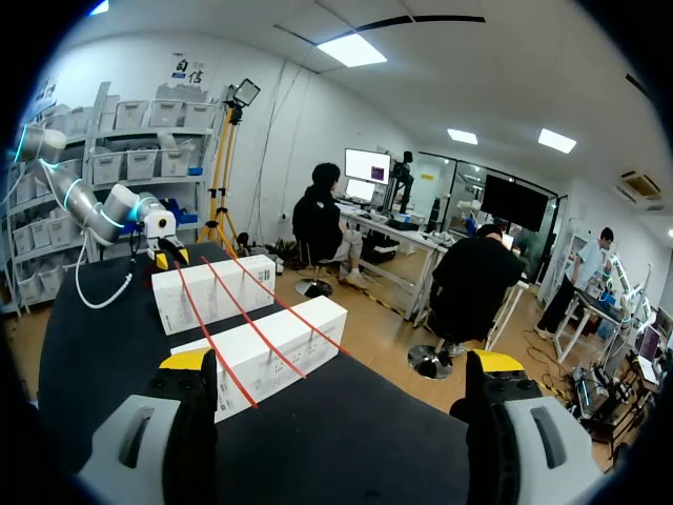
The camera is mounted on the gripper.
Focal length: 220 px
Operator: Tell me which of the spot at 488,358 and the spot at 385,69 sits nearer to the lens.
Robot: spot at 488,358
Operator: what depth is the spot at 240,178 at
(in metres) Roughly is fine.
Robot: 2.3
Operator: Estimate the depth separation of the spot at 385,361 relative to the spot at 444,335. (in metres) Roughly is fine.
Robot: 0.2
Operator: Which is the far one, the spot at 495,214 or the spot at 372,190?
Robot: spot at 372,190
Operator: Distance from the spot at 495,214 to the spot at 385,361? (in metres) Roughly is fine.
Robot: 1.6
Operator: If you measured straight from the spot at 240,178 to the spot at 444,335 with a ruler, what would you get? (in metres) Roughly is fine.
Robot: 2.6
